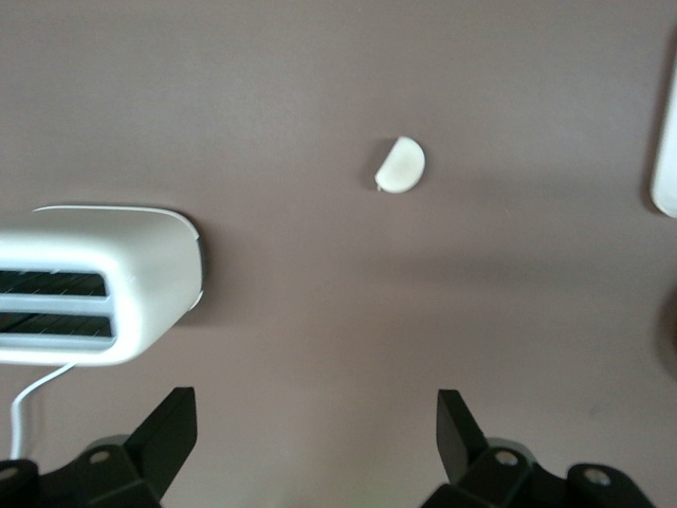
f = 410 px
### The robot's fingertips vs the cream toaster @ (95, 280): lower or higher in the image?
Lower.

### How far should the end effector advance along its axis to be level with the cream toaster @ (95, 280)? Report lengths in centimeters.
22.7 cm forward.

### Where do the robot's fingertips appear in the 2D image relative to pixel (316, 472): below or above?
Above.

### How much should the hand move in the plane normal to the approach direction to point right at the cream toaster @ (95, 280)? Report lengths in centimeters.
22.6 cm left, 2.1 cm up.

